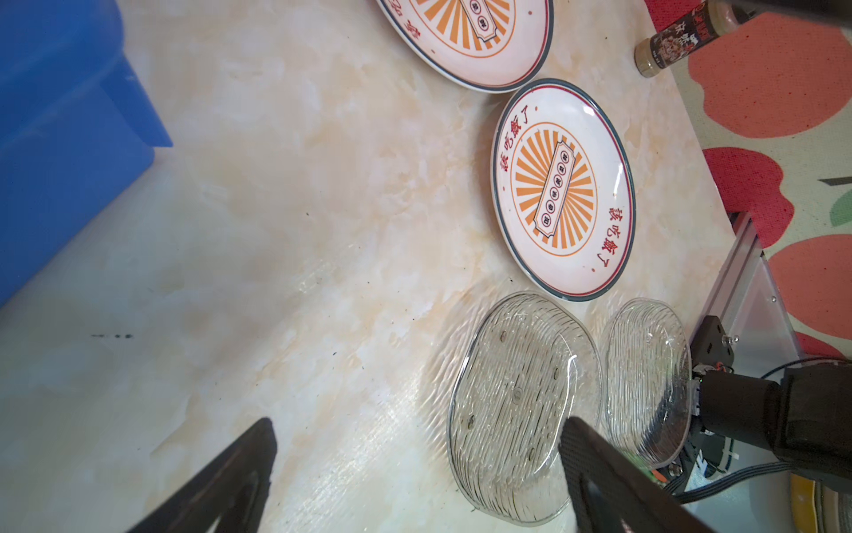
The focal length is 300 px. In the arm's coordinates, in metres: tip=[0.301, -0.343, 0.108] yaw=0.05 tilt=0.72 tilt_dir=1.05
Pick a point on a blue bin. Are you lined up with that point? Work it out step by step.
Blue bin: pixel (81, 126)
Going straight down, the gripper lands at: (349, 370)
Error right in the image ≈ -0.099 m
Error up in the image ≈ 0.089 m
Image right, in the arm's axes = (cos(yaw), sin(yaw)) = (cos(0.05), sin(0.05)) = (0.999, 0.050)
Image up, in the arm's axes = (-sin(yaw), cos(yaw)) = (-0.050, 0.999)
Move = error right × image right + error up × image up = -0.099 × (0.999, 0.050) + 0.089 × (-0.050, 0.999) = (-0.103, 0.084) m
New position = tip + move = (0.301, -0.343) + (-0.103, 0.084) = (0.198, -0.259) m
Distance to move = √((-0.103)² + 0.084²) = 0.133 m
Lined up (within 0.02 m)? 0.133 ≥ 0.02, so no
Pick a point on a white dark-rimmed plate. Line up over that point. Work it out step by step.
White dark-rimmed plate: pixel (560, 169)
Going straight down, the gripper lands at: (349, 370)
Error right in the image ≈ 0.190 m
Error up in the image ≈ 0.150 m
Image right, in the arm's axes = (cos(yaw), sin(yaw)) = (cos(0.05), sin(0.05)) = (0.999, 0.050)
Image up, in the arm's axes = (-sin(yaw), cos(yaw)) = (-0.050, 0.999)
Move = error right × image right + error up × image up = 0.190 × (0.999, 0.050) + 0.150 × (-0.050, 0.999) = (0.182, 0.159) m
New position = tip + move = (0.301, -0.343) + (0.182, 0.159) = (0.483, -0.184) m
Distance to move = √(0.182² + 0.159²) = 0.242 m
Lined up to begin with (within 0.02 m)? 0.242 ≥ 0.02, so no
